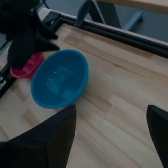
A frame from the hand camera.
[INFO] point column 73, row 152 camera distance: 33 cm.
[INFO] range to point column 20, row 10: 28 cm.
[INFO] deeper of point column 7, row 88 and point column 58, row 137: Point column 7, row 88.
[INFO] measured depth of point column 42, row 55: 46 cm.
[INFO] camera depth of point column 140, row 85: 33 cm.
